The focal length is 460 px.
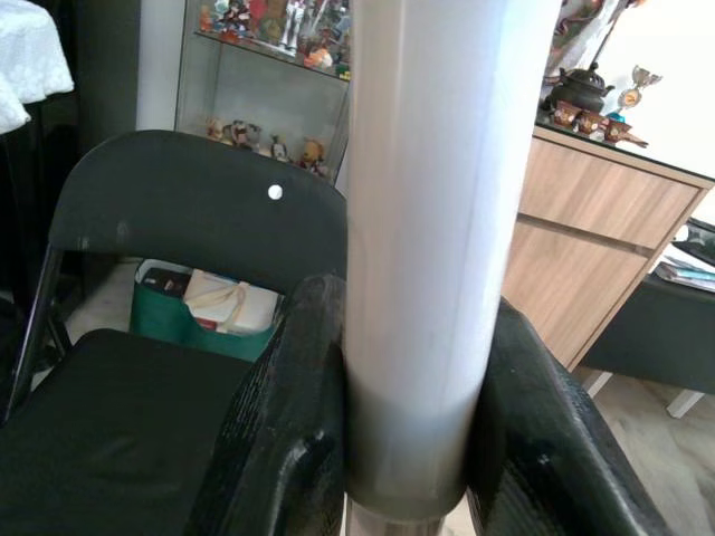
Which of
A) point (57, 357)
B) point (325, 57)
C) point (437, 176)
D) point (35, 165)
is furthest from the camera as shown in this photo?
point (325, 57)

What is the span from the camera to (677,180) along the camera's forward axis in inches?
35.61

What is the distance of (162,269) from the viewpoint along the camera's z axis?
1087 mm

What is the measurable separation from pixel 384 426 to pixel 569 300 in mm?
1094

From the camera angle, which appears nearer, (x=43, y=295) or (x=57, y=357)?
(x=43, y=295)

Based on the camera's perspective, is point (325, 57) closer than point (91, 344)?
No

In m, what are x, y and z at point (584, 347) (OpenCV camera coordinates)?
(0.561, 0.191, 1.121)

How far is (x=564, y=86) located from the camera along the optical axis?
0.94 m

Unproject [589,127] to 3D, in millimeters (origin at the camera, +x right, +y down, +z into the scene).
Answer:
(457, -291, 891)

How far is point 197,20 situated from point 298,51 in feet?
0.72

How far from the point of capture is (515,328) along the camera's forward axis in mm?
74

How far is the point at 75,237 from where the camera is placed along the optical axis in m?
0.60

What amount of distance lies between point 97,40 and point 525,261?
1.03 m

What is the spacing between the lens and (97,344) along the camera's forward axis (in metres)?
0.74

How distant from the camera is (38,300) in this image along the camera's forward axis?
0.61 meters

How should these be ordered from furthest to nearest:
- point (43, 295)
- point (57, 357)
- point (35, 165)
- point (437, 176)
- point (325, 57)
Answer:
point (325, 57), point (35, 165), point (57, 357), point (43, 295), point (437, 176)

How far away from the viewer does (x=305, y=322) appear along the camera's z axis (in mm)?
74

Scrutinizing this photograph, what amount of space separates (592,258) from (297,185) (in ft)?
2.29

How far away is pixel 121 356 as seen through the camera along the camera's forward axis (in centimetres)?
73.6

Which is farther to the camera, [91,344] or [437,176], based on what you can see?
[91,344]

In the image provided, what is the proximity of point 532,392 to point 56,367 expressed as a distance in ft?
2.60

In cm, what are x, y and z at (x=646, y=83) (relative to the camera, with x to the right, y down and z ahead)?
(84.6, -56.5, 131.7)

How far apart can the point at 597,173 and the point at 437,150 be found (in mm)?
967
